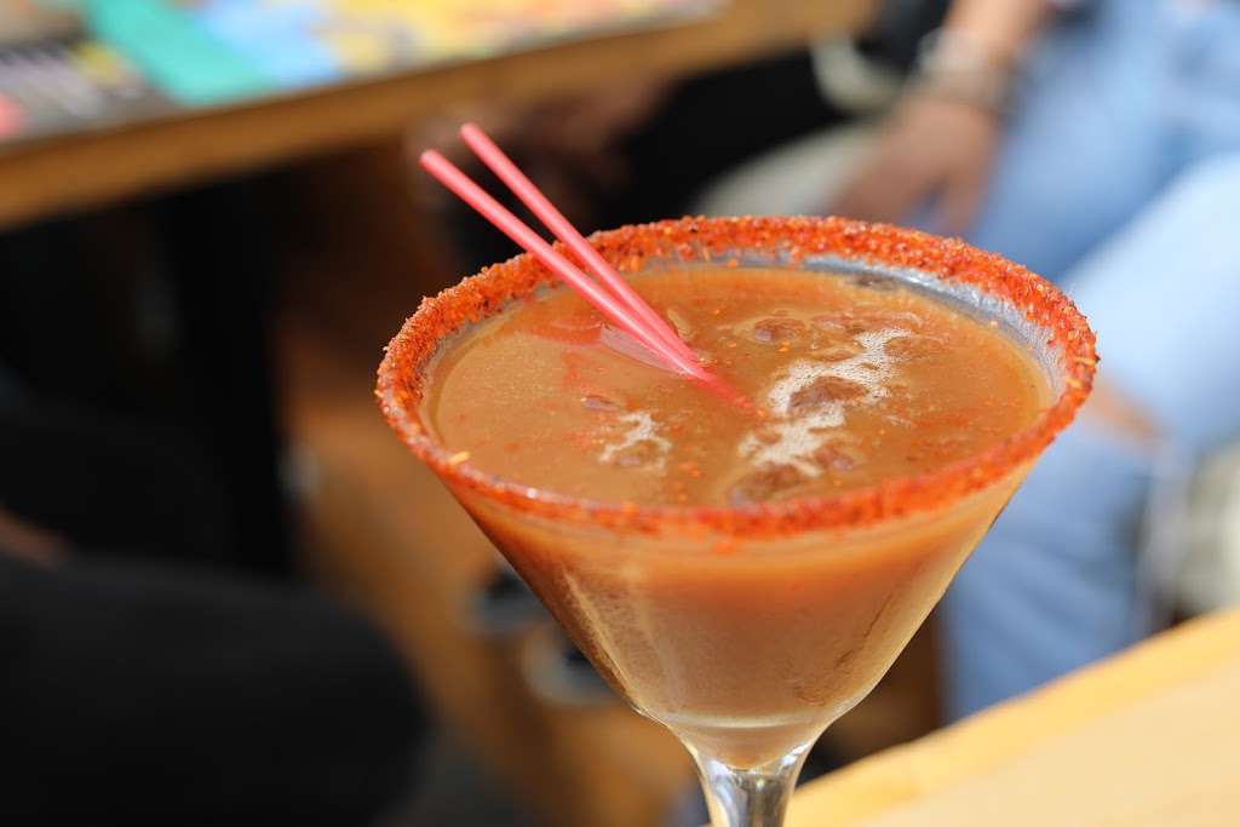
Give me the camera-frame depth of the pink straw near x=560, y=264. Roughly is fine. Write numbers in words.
Thirty-six centimetres.
